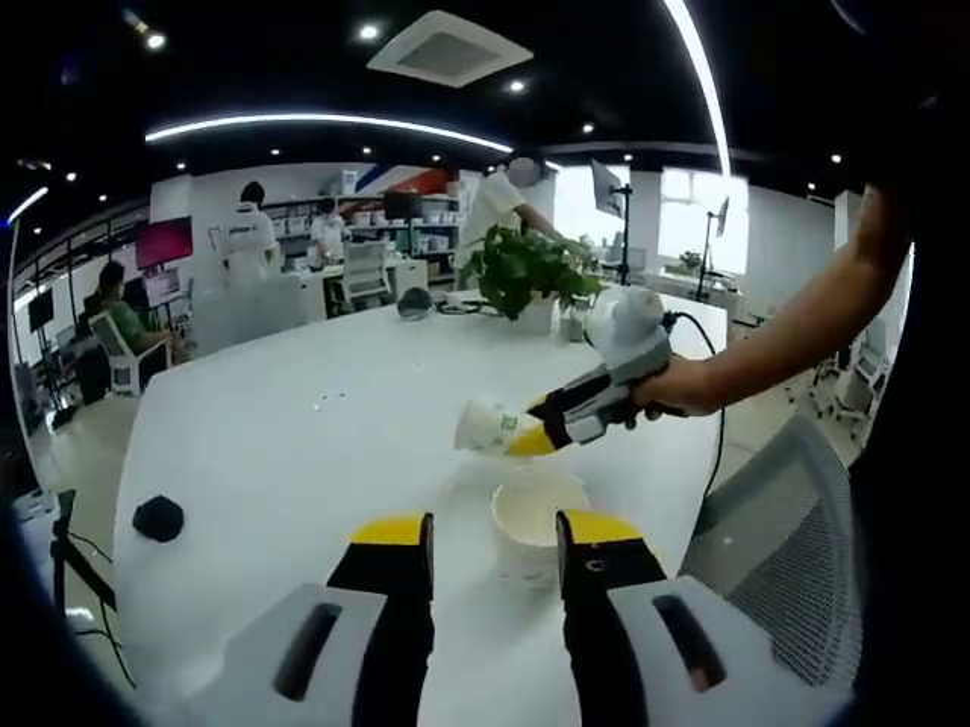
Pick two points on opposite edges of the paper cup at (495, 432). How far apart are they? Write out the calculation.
Real size ≈ 5.1 cm
Opposite edges: (491, 453), (502, 407)
Apparent size = sqrt((502 - 491)^2 + (453 - 407)^2) = 47 px
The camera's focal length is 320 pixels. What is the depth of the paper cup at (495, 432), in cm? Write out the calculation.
Distance = focal length * real size / apparent size = 320 * 5.1 / 47 = 34.7 cm
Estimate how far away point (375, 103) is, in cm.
286.1
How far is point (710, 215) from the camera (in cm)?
223.3
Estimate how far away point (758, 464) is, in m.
0.271
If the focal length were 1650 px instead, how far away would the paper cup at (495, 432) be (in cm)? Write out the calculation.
Distance = focal length * real size / apparent size = 1650 * 5.1 / 47 = 179.0 cm
